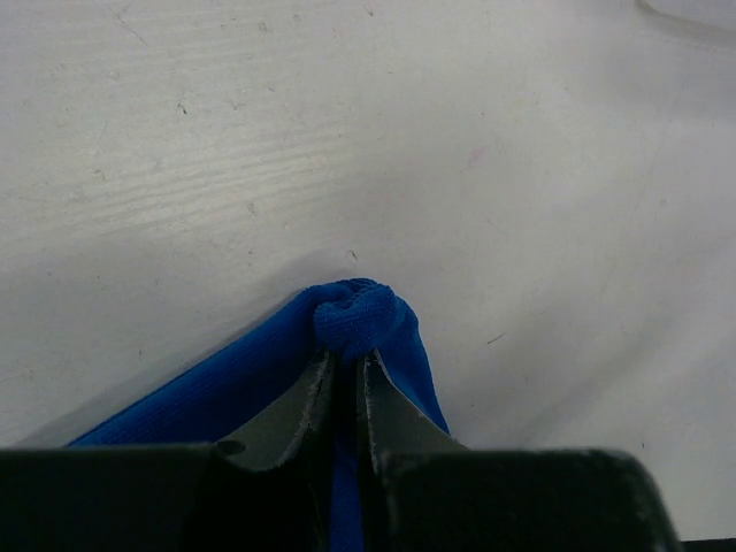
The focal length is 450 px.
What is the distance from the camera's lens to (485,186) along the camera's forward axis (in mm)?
202

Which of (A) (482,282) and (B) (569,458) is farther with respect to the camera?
(A) (482,282)

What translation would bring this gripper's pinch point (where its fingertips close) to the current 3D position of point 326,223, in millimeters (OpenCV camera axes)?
(-10, -45, 18)

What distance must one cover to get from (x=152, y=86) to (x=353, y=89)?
70 mm

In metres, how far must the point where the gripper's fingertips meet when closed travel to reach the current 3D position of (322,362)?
0.02

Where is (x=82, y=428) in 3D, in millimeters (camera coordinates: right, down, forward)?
(-87, 44, 132)

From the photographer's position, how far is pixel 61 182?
12.7cm

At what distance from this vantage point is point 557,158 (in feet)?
0.73

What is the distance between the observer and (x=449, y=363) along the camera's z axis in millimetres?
196

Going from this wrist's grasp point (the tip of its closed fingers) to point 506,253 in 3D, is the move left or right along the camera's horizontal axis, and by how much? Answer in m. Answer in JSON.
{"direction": "right", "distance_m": 0.069}

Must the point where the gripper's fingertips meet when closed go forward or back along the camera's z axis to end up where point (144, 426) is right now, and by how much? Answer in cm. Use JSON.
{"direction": "back", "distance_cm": 1.8}

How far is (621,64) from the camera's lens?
0.797 feet

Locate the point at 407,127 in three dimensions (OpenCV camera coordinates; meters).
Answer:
(0.013, -0.062, 0.181)

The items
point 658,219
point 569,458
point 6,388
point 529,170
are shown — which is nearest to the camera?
point 569,458

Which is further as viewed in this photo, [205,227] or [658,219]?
[658,219]

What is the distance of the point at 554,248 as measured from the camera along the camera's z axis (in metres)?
0.22

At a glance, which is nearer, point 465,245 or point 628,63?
point 465,245

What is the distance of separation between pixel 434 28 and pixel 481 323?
128mm

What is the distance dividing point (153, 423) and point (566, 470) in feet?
0.42

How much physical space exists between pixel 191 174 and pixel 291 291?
0.05 metres

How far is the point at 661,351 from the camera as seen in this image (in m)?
0.27

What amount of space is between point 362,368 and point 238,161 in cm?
8.2

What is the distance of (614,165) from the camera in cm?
24.4

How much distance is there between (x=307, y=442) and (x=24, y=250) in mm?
104

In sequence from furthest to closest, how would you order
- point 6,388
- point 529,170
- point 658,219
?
point 658,219, point 529,170, point 6,388

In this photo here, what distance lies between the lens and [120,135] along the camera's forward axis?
133 mm

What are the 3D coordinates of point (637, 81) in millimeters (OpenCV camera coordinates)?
(148, -112, 250)
